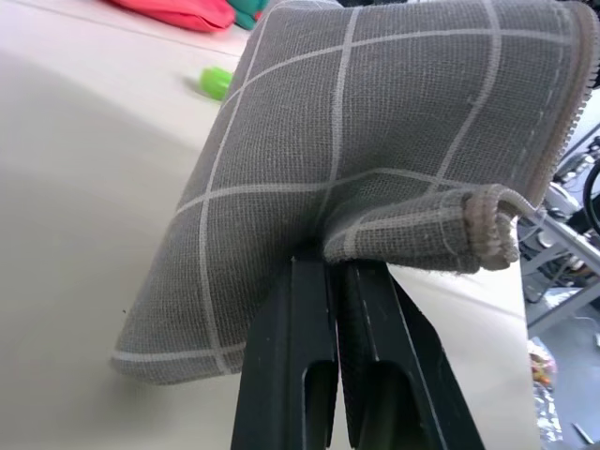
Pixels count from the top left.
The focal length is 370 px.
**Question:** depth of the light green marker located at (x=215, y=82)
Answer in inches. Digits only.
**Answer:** 11.7

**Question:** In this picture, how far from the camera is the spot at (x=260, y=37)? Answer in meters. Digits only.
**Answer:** 0.111

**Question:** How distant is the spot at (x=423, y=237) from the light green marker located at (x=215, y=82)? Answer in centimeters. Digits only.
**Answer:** 27.6

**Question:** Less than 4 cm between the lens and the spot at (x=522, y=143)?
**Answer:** No

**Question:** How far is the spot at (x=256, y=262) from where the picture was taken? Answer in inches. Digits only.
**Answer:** 3.4

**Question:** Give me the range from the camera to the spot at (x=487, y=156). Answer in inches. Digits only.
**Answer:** 3.2

